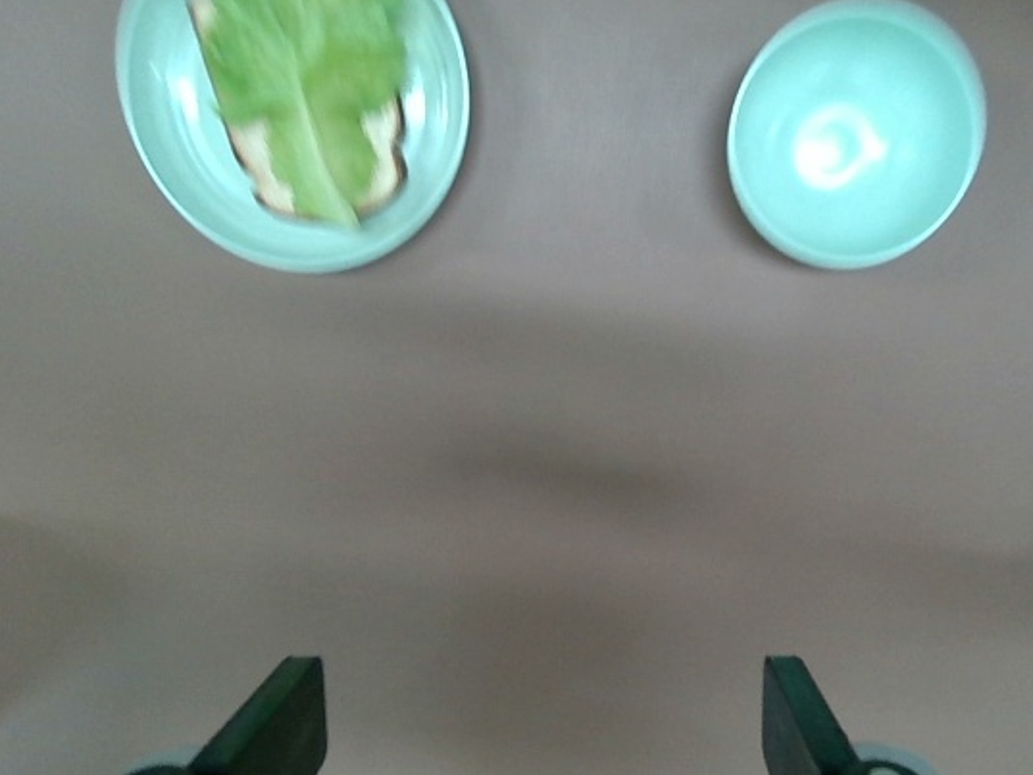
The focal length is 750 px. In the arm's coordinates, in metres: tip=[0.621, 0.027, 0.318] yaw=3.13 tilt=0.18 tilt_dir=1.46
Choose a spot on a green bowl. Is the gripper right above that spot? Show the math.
Green bowl: pixel (858, 112)
Spot straight below the gripper: (585, 351)
Offset right in the image ≈ 0.164 m
Offset up in the image ≈ 0.143 m
Image right, in the arm's axes = (cos(yaw), sin(yaw)) = (cos(3.13), sin(3.13)) = (-1.000, 0.012)
Image up, in the arm's axes = (-sin(yaw), cos(yaw)) = (-0.012, -1.000)
Move = offset right × image right + offset up × image up = 0.164 × (-1.000, 0.012) + 0.143 × (-0.012, -1.000) = (-0.166, -0.141) m
Goal = tip + move = (0.621, 0.027) + (-0.166, -0.141) = (0.455, -0.114) m
Distance to move = √((-0.166)² + (-0.141)²) = 0.218 m
Lined up (within 0.02 m)? 0.218 ≥ 0.02, so no
